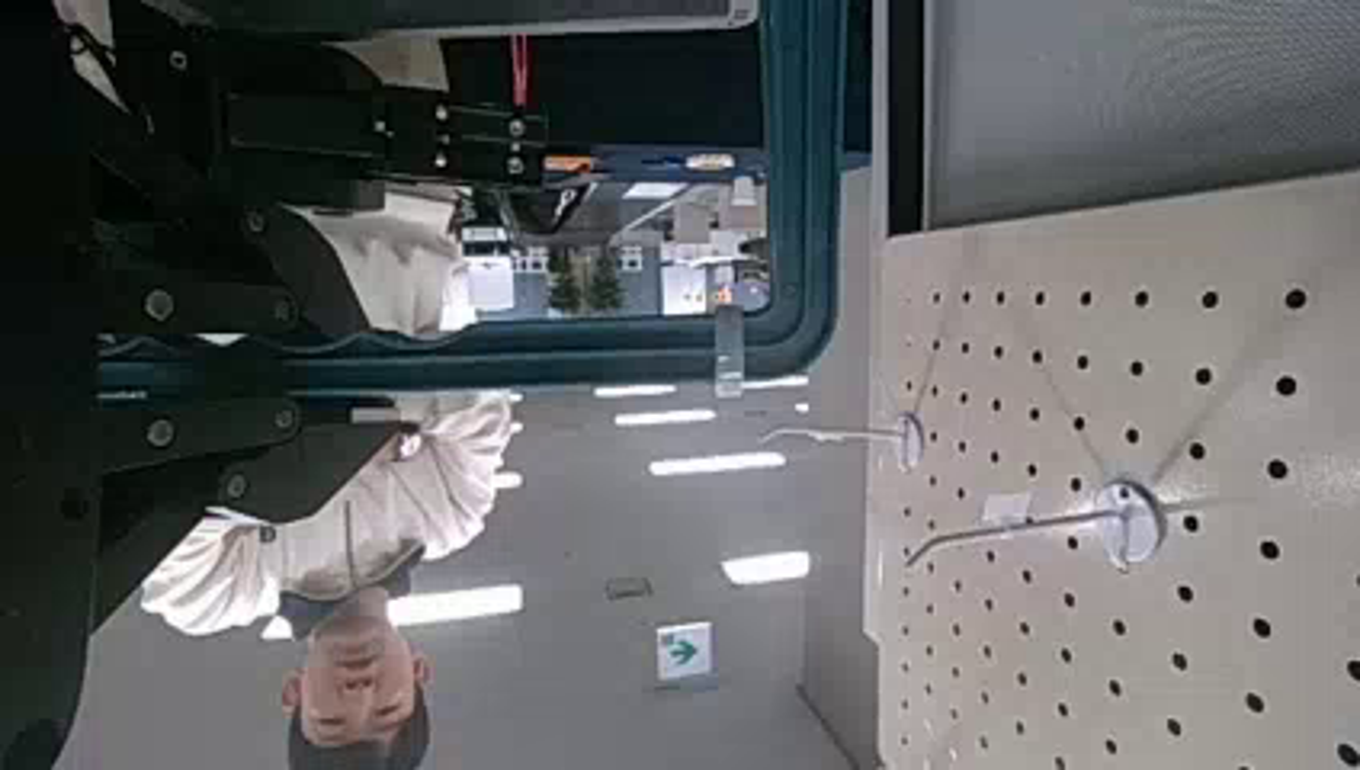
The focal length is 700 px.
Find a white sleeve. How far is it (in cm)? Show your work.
Pixel: (447, 476)
Edge pixels: (396, 474), (492, 474)
Apparent size = 492 - 396 = 96 px
Real size ≈ 13.6 cm
Depth = focal length * real size / apparent size = 700 * 13.6 / 96 = 99.2 cm
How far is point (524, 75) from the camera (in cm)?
139.2
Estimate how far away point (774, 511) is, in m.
3.76
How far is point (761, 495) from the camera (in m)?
3.84
